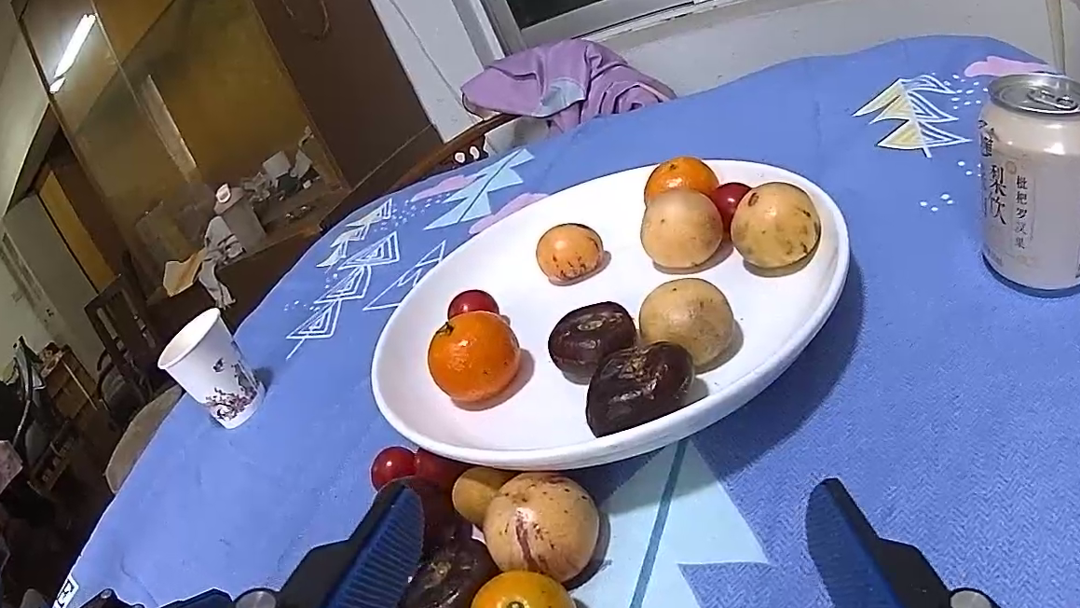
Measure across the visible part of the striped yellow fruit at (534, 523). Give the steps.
Physical size ≈ 4.4 cm
Edge pixels: (483, 512), (599, 538)
Size in pixels = √((599 − 483)² + (538 − 512)²) = 119 px
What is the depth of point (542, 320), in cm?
32.9
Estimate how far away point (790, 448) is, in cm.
21.5
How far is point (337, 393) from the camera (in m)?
0.38
